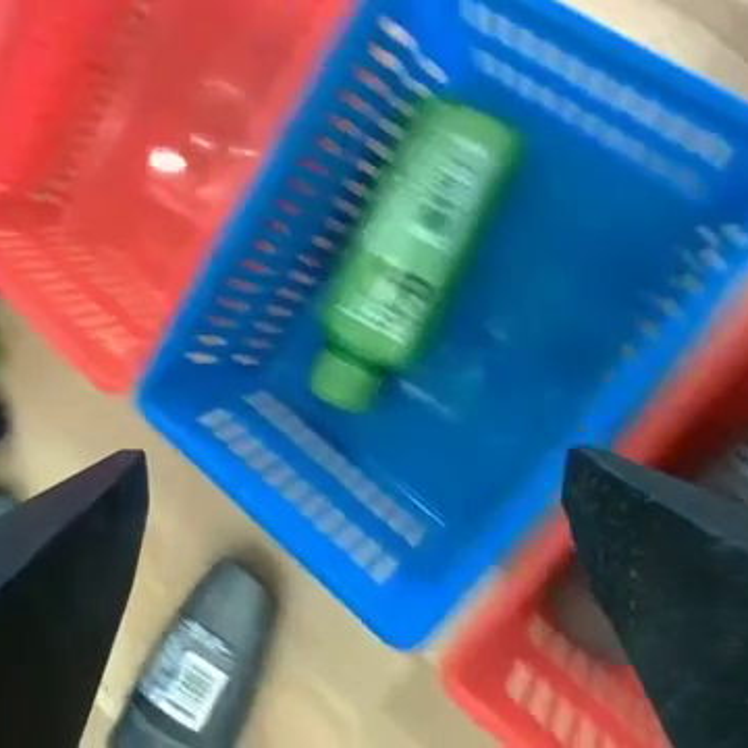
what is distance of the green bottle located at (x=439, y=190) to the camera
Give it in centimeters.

19.5 cm

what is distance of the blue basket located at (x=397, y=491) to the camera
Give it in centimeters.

23.4 cm

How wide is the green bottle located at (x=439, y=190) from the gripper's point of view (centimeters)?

3.3 cm

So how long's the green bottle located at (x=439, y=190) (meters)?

0.097 m

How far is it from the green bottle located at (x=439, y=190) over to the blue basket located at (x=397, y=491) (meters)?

0.102 m

